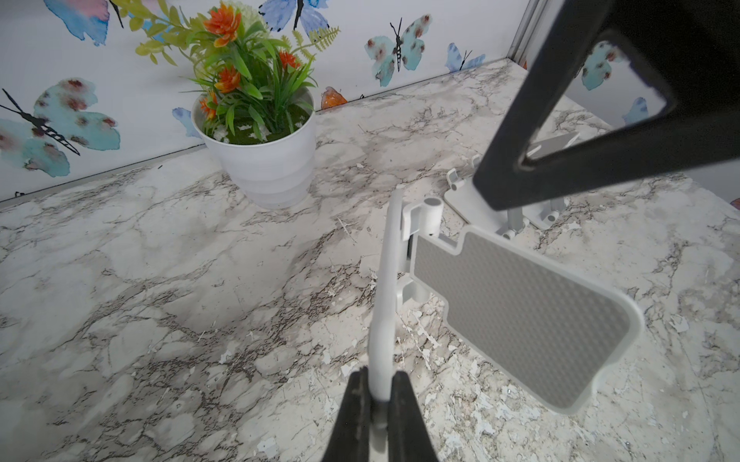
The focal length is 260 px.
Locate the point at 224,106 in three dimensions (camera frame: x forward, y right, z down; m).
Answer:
(0.258, -0.148, -0.120)

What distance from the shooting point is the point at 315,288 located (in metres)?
0.306

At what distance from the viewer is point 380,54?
0.498 m

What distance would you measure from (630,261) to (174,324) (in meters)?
0.584

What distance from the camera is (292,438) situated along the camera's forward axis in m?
0.233

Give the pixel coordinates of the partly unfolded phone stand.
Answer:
[520,312]

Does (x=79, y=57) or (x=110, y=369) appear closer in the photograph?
(x=110, y=369)

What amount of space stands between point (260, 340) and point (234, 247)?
11.7 cm

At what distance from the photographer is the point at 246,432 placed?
0.232 meters

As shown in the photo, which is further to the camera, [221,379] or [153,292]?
[153,292]

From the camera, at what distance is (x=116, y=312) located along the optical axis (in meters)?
0.275

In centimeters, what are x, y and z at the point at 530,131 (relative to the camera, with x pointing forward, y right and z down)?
(7.5, 4.5, -2.8)

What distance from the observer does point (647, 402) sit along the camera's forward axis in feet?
0.897

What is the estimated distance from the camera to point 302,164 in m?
0.308

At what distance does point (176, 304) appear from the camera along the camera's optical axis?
0.284 m

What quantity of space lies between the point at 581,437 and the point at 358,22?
0.600m

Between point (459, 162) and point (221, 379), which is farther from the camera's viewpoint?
point (459, 162)

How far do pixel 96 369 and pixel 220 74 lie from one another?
28.8 centimetres
